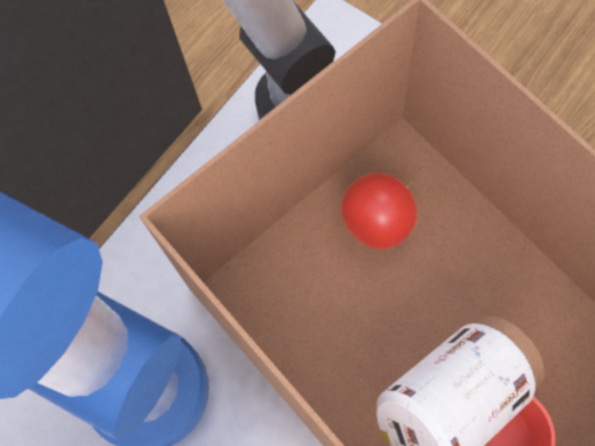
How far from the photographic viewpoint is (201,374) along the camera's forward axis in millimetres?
770

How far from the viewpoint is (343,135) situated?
2.615 ft

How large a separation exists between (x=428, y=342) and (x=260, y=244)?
0.654 ft

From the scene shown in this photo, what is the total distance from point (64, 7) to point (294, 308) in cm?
60.5

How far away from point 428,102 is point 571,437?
1.153 ft

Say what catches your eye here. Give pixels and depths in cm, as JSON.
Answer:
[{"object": "jar", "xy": [460, 396], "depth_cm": 60.4}]

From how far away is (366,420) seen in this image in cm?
77.6

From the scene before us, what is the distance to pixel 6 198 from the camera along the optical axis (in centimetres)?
40.9

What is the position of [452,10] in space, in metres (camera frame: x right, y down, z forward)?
(0.339, -0.463, 1.756)

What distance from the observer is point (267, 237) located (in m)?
0.845

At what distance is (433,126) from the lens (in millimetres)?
833

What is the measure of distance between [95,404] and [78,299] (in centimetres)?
18.1

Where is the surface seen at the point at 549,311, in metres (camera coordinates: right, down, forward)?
(0.252, 0.089, 0.802)

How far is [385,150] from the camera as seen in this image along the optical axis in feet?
2.858

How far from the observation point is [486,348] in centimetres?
63.5
